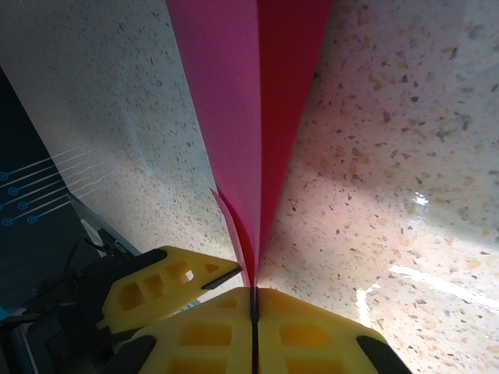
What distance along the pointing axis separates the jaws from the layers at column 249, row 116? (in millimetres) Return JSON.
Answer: {"answer_mm": 41}
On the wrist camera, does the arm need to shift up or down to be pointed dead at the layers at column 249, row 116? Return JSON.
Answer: {"answer": "up"}
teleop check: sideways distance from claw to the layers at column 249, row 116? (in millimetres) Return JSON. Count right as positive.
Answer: {"right_mm": -2}
